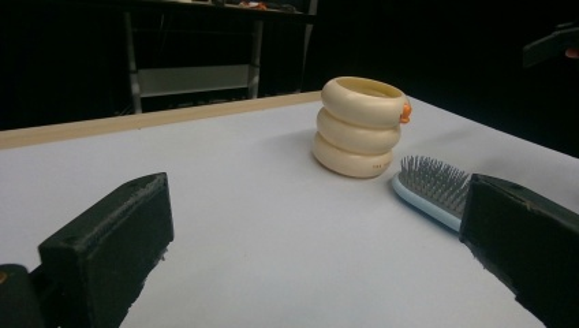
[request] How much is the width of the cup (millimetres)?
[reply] About 98mm.
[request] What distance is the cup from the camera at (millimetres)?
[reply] Roughly 324mm from the viewpoint.
